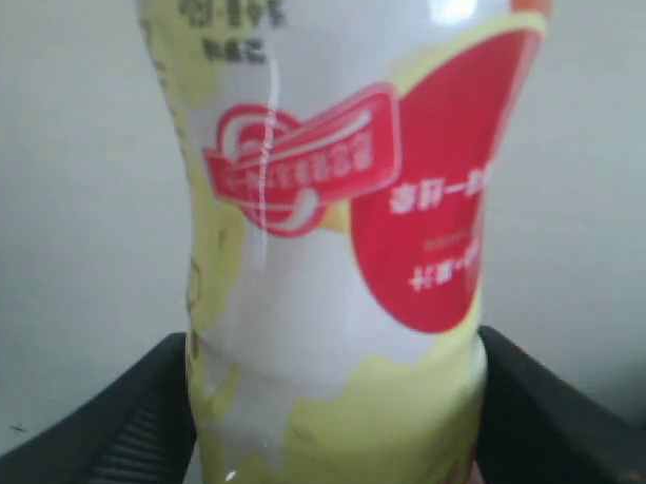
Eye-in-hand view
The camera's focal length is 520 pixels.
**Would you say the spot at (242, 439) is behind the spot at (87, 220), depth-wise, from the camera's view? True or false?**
False

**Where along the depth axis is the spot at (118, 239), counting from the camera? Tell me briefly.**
The camera is separated from the spot at (118, 239) by 32.3 cm.

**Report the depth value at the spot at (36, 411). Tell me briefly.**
In this image, the depth of the spot at (36, 411) is roughly 33.5 cm.

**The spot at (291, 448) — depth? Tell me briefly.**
The spot at (291, 448) sits 7.2 cm from the camera.

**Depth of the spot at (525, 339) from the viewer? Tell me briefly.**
The spot at (525, 339) has a depth from the camera of 30.7 cm.

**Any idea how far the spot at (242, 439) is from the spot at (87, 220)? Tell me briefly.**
Taking depth into account, the spot at (242, 439) and the spot at (87, 220) are 28.5 cm apart.

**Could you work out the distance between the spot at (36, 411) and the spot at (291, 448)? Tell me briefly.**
Between the spot at (36, 411) and the spot at (291, 448), the distance is 32.6 cm.

